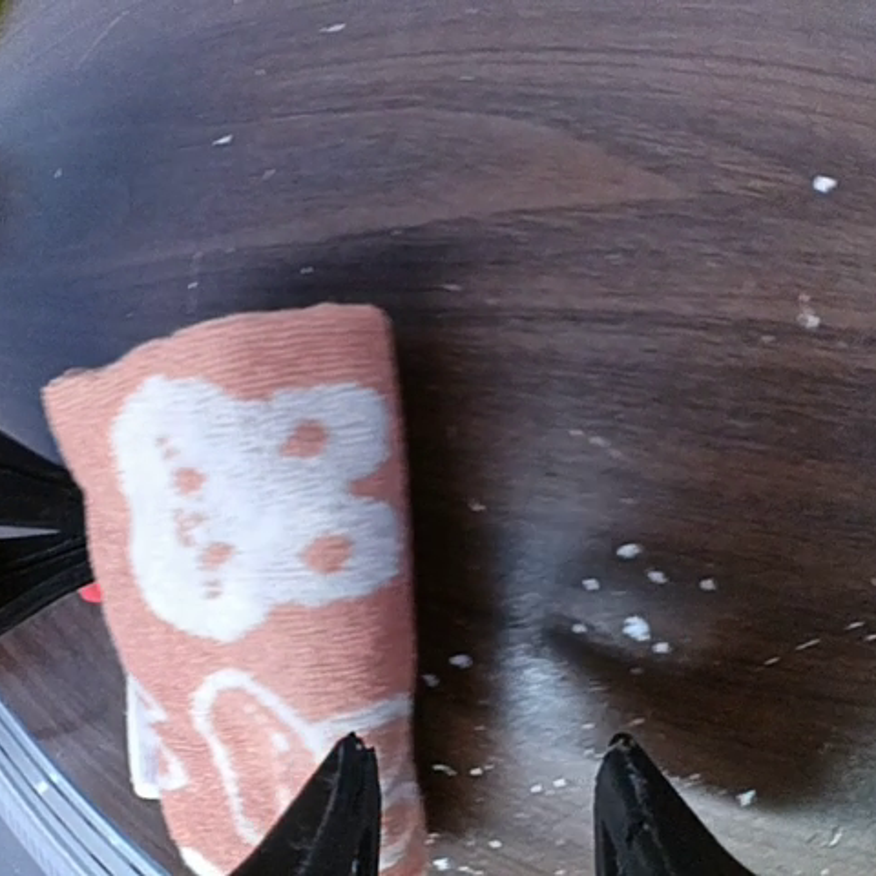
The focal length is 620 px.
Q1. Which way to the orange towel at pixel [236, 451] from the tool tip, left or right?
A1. left

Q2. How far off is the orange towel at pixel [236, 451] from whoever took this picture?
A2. 105mm

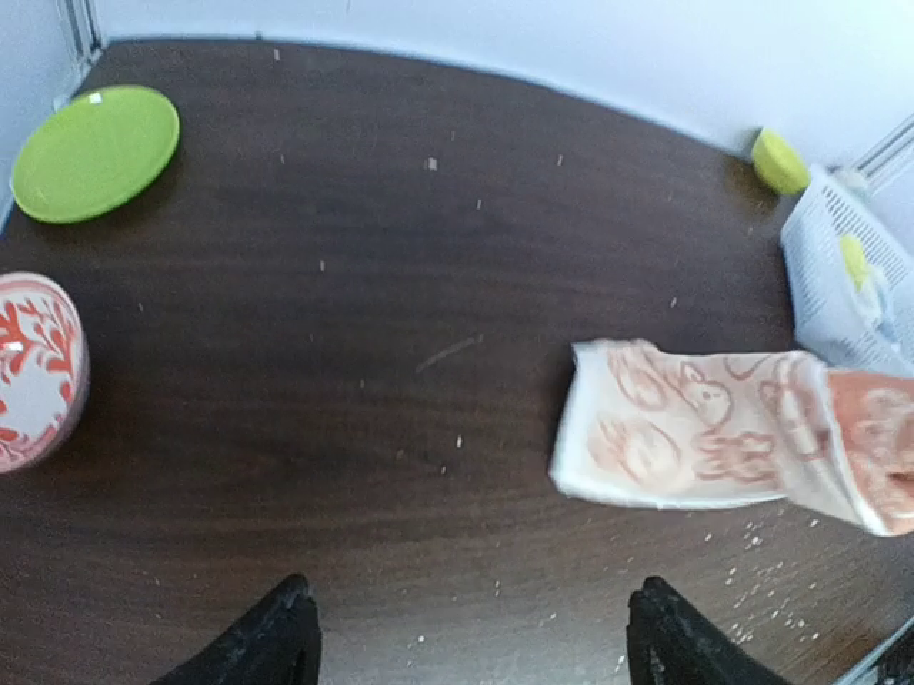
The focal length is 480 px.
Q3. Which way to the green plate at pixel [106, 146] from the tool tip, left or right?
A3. left

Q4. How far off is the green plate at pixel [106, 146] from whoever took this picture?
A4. 287mm

